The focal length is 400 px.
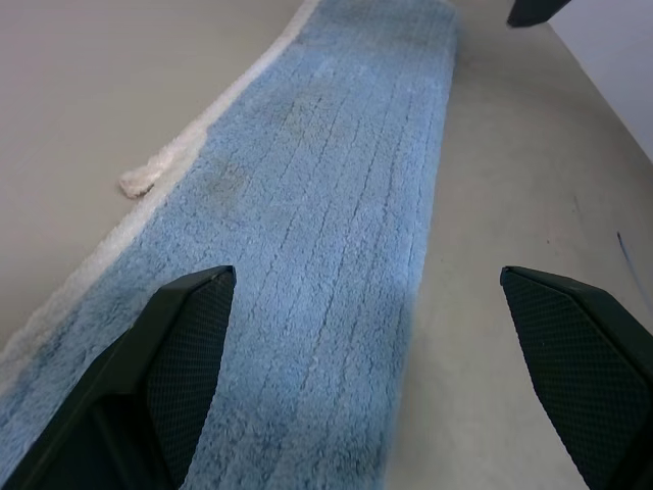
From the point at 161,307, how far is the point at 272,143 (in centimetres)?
11.6

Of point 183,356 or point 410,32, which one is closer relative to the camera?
point 183,356

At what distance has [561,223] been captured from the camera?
0.581 ft

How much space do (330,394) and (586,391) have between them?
63 millimetres

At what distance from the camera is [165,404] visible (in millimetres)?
63

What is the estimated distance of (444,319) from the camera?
13.5cm

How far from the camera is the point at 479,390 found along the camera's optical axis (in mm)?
122

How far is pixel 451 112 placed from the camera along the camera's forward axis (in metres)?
0.213

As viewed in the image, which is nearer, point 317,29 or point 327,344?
point 327,344

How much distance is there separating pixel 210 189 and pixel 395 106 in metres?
0.108

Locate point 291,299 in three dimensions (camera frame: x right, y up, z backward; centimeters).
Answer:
(-1.1, -1.7, -12.6)

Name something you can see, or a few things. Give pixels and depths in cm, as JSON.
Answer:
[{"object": "small white tuft", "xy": [138, 184], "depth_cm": 14.8}]

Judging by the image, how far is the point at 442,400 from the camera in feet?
0.391

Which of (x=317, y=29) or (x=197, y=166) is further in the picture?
(x=317, y=29)

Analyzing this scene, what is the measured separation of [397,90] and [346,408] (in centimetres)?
17.0

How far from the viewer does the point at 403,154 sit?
0.601 feet

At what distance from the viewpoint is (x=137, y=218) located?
13.9 cm

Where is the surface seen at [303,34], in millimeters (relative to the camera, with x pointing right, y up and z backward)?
(-14, 130, -244)
